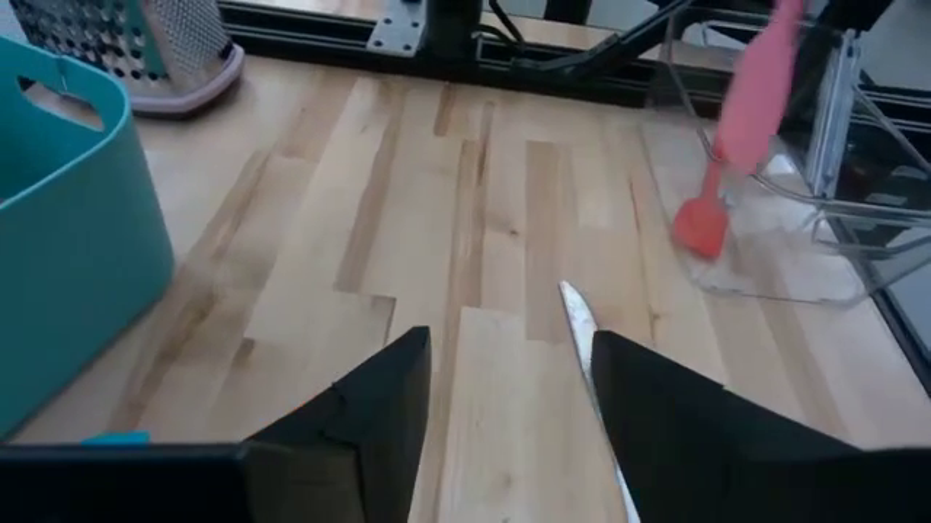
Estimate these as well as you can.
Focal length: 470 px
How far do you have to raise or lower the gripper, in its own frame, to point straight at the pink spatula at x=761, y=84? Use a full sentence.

For the arm to point straight at the pink spatula at x=761, y=84, its up/down shift in the end effector's frame is 2.5 in up.

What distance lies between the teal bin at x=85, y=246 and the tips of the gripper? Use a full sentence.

The distance from the fingertips to the teal bin at x=85, y=246 is 8.9 in.

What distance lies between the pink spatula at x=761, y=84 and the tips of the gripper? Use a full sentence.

The distance from the fingertips to the pink spatula at x=761, y=84 is 11.5 in.

